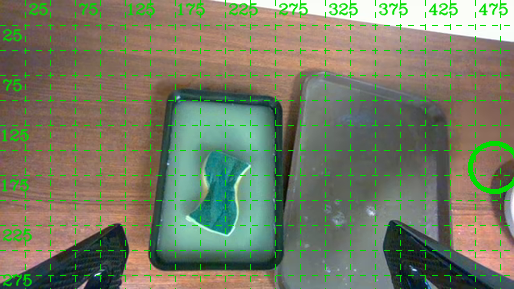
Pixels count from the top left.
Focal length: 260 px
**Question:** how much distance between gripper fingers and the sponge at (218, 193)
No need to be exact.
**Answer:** 307 mm, roughly.

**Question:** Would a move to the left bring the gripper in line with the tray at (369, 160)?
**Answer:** nope

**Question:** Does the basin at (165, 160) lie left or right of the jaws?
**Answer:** Confirmed: left.

